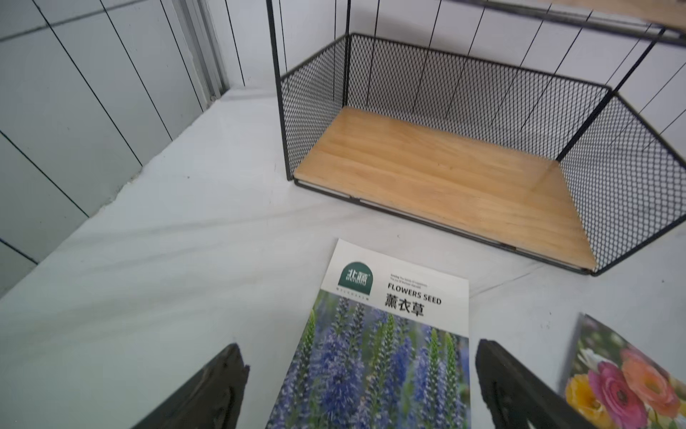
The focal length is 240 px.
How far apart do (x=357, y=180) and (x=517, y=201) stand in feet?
0.55

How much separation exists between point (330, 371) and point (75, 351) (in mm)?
148

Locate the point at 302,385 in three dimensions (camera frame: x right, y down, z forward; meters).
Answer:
(-0.028, 0.093, 0.139)

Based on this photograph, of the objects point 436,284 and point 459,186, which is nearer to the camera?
point 436,284

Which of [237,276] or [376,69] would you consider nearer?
[237,276]

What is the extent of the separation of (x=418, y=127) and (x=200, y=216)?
27.3 centimetres

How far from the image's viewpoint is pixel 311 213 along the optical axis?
21.9cm

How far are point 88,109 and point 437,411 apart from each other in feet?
1.27

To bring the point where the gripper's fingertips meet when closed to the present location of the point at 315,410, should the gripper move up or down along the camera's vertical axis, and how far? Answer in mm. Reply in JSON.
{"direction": "down", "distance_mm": 51}

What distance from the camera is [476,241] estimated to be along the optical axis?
0.707 ft

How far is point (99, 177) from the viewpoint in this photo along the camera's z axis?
9.46 inches

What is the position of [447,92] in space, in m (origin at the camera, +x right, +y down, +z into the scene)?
(0.137, -0.161, 0.339)

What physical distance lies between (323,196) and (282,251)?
66 millimetres

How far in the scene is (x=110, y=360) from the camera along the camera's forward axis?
137mm

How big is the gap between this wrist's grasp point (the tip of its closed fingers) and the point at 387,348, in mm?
72

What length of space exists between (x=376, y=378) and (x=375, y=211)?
12.6cm

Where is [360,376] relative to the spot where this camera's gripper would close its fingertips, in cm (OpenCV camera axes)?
(0.6, 4.1, 5.0)

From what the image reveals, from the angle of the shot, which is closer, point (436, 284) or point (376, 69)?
point (436, 284)

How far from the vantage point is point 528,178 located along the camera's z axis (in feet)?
0.92

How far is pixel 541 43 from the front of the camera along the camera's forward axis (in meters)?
0.30

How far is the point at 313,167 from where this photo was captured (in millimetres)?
247

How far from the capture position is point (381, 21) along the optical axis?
289mm

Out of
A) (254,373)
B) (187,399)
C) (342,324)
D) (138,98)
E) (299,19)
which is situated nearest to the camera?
(187,399)

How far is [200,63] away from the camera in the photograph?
1.128 feet

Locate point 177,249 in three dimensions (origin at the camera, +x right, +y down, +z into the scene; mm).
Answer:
(-133, 25, 184)

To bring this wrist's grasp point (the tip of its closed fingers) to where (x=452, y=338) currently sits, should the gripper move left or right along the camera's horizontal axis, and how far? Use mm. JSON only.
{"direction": "right", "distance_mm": 69}

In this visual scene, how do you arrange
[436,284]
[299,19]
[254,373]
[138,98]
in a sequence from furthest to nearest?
[299,19], [138,98], [436,284], [254,373]
